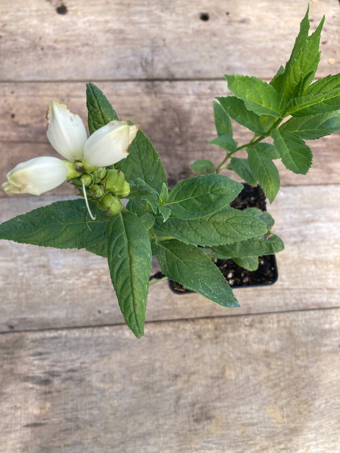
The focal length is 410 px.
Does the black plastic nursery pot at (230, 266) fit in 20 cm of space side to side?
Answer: yes
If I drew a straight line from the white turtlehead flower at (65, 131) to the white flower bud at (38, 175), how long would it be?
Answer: roughly 2.5 cm
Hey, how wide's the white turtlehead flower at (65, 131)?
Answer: roughly 1.7 cm
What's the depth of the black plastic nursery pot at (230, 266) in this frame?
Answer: roughly 39.2 cm
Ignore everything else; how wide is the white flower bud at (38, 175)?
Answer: roughly 1.5 cm
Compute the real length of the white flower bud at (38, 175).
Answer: roughly 3.2 cm
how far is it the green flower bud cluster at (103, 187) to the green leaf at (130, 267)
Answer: roughly 4.2 cm
